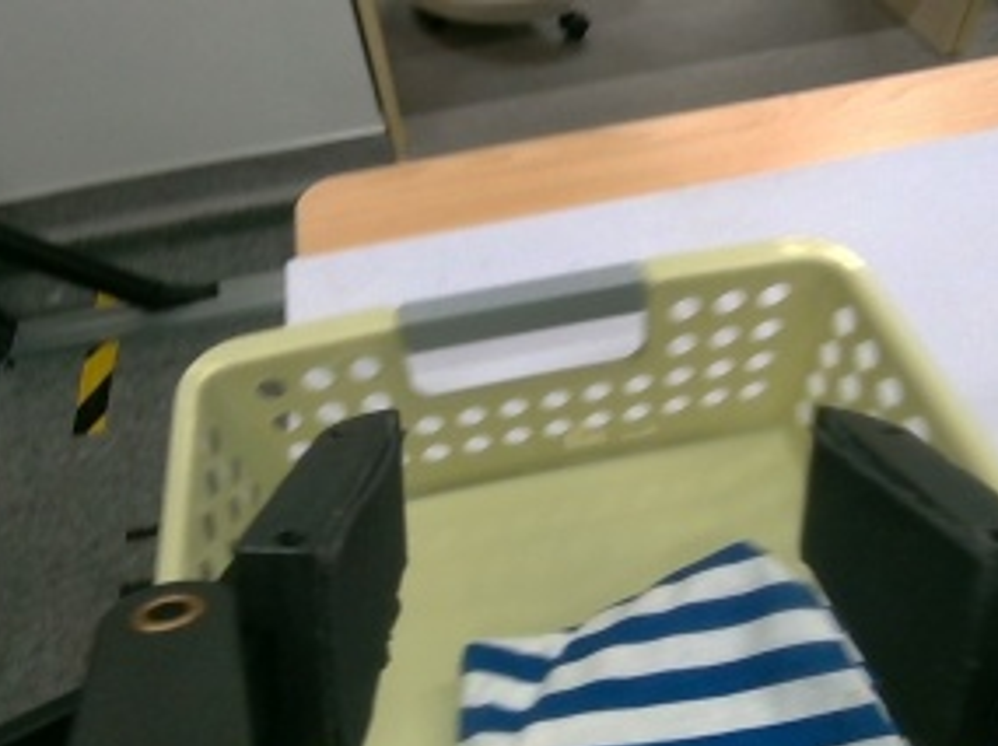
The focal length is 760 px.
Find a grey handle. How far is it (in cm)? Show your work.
Location: (491, 313)
Edge pixels: (405, 329), (643, 286)
Size in pixels = sqrt((643 - 405)^2 + (329 - 286)^2) = 242 px
True size ≈ 7.6 cm
Distance = focal length * true size / size in pixels = 760 * 7.6 / 242 = 23.9 cm
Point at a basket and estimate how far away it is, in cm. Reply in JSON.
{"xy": [593, 471], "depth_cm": 29.2}
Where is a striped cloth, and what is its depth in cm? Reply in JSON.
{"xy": [681, 719], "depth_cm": 21.3}
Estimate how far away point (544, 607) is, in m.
0.261
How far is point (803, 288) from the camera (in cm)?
24.8
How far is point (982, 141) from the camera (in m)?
0.401
